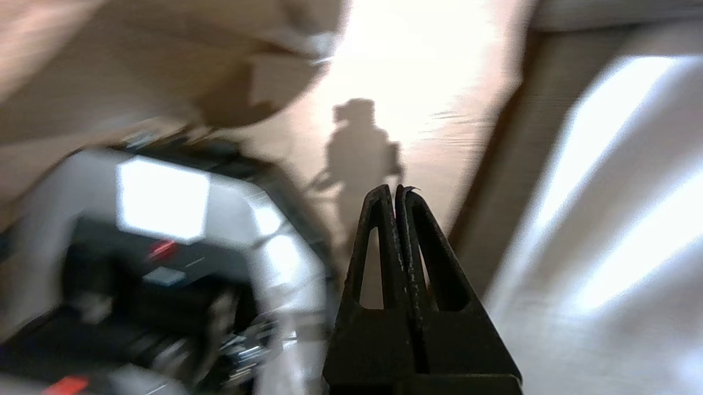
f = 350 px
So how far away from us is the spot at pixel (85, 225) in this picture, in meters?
0.593
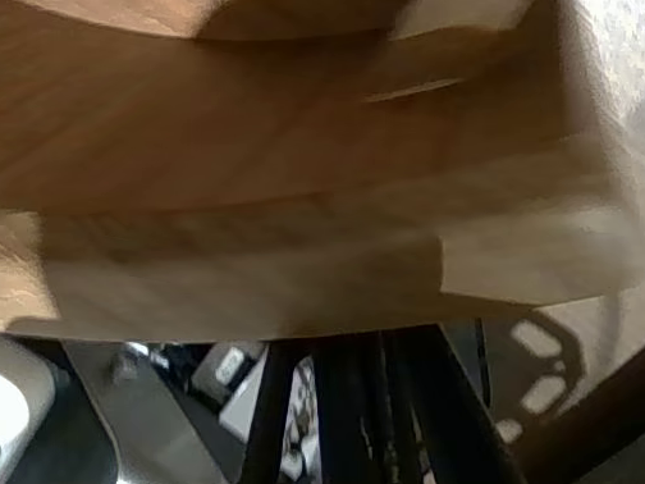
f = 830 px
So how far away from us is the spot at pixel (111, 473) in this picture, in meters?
0.235
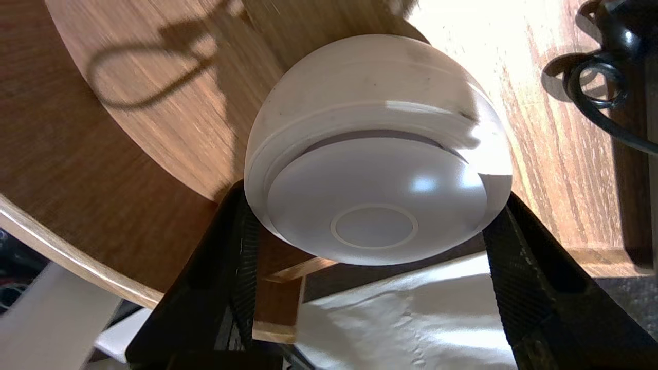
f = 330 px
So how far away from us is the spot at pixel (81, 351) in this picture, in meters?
0.217
